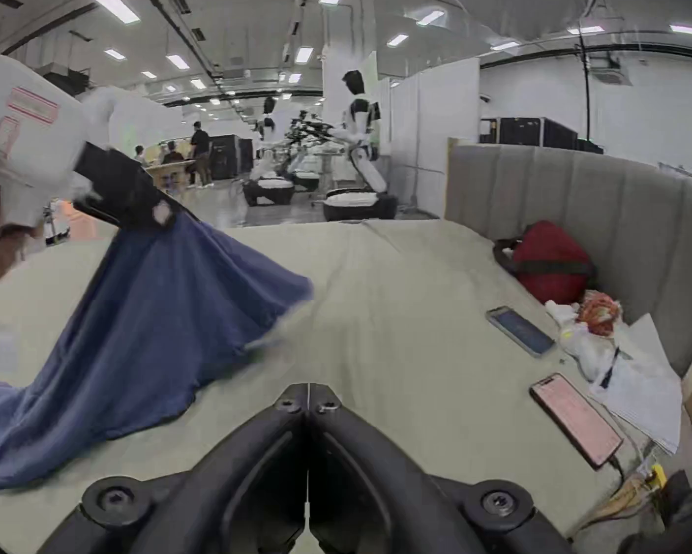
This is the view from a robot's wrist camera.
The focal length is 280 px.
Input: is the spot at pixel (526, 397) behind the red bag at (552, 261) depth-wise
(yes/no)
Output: no
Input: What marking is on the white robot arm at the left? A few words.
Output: Red rectangular outlined labels
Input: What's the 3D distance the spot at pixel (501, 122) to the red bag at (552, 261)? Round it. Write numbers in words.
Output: four hundred twenty-eight centimetres
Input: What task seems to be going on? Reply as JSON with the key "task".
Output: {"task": "handling a piece of cloth on a bed"}
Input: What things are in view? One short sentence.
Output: There is a blue cloth held by a robot arm, a red bag, two phones, some papers, a grey padded headboard, and robots and people in the background.
